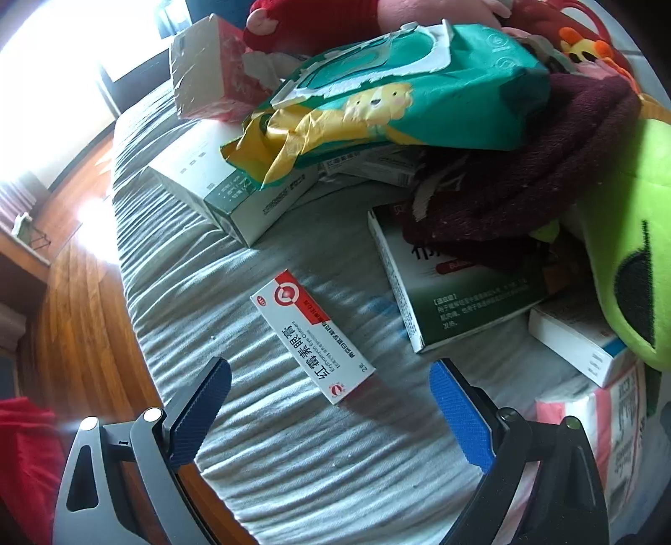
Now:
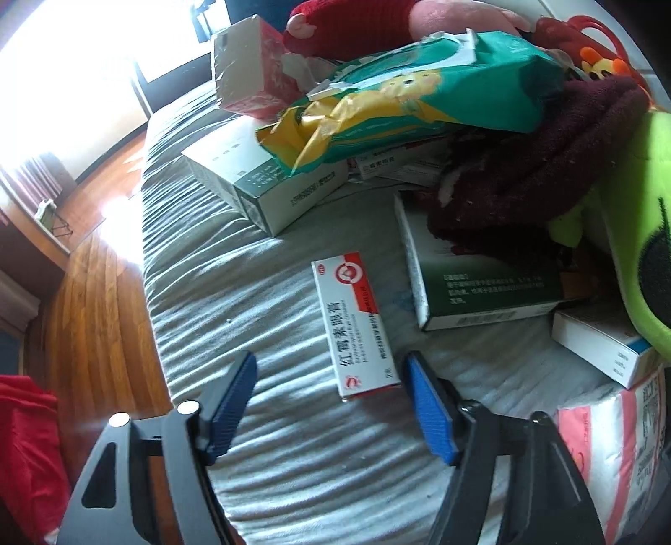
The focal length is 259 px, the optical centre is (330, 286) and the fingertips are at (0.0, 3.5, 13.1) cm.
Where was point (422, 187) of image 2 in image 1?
[392, 194]
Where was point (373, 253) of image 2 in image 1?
[346, 258]
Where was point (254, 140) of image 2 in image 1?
[220, 154]
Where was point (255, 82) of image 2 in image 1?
[214, 88]
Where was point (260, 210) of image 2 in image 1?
[232, 224]
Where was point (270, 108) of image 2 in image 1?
[233, 111]
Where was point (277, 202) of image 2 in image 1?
[249, 215]
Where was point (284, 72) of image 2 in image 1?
[245, 73]
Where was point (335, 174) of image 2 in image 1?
[305, 177]
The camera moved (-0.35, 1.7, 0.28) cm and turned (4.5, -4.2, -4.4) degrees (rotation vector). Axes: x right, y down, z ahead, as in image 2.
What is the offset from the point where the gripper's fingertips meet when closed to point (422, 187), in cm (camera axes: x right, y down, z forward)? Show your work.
Match in image 1: (392, 194)
Lens distortion: too large to triangulate
Estimated depth ≈ 17.5 cm
Right of the camera ≈ 6.8 cm
Down from the camera ≈ -7.4 cm
From the fingertips = (right, down, depth) − fingertips = (6.8, -7.4, 17.5) − (0.0, 3.5, 13.1) = (6.8, -10.9, 4.4) cm
Would closing now pinch that exact spot? no
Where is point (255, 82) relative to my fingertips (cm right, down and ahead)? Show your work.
Match in image 1: (214, 88)
Lens distortion: noticeable, but triangulation still works here
With the camera's turn undone = (214, 88) rotated by (-4.5, 4.2, 4.4) degrees = (255, 116)
Shift in y = 116 − 82 = 34 px
Pixels from centre = 116 − 286 = -170 px
Depth = (focal length × move down − pixels from centre × move ahead) ÷ shift = (259 × 1.7 − (-170) × 0.28) ÷ 34 = (440.3 − (-47.6)) ÷ 34 = 487.9 ÷ 34 = 14.3 cm
Right of the camera ≈ -5.7 cm
Down from the camera ≈ -15.3 cm
From the fingertips = (right, down, depth) − fingertips = (-5.7, -15.3, 14.3) − (0.0, 3.5, 13.1) = (-5.7, -18.8, 1.2) cm
Would closing now pinch that exact spot? no
